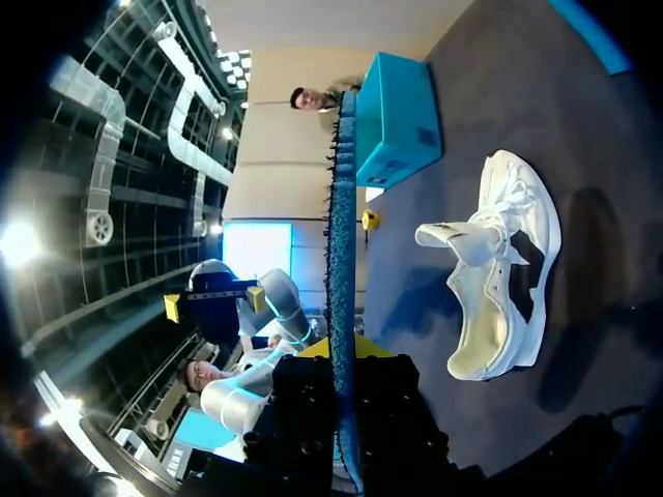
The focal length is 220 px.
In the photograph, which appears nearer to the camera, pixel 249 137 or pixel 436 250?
pixel 436 250

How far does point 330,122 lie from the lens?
1.56 meters

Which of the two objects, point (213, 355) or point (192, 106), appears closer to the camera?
point (192, 106)

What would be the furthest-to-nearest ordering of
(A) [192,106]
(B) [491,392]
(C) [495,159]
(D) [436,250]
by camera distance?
(A) [192,106] > (D) [436,250] > (B) [491,392] > (C) [495,159]

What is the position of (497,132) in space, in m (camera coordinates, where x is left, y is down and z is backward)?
(-0.240, -0.194, -0.242)

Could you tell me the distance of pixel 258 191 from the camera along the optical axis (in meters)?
1.96

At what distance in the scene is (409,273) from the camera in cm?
58.4

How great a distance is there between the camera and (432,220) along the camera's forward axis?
468 mm

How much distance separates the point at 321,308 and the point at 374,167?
6.217 ft

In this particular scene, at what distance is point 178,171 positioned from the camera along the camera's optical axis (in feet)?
14.16

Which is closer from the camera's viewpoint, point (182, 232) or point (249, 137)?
point (249, 137)

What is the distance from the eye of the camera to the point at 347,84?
1.34 meters

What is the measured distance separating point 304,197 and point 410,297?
1.71 m

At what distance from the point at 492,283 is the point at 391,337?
582mm

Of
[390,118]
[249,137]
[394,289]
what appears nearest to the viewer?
[390,118]

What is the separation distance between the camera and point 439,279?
43.7 cm

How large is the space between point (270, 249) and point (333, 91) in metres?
1.45

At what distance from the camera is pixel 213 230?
20.590 ft

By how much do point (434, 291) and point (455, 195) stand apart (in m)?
0.21

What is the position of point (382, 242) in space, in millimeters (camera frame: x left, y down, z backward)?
(-137, -44, -808)

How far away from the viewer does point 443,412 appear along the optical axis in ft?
1.14

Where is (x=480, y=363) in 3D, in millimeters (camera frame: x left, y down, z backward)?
(-153, 125, -191)

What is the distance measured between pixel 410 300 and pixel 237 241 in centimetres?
165.9
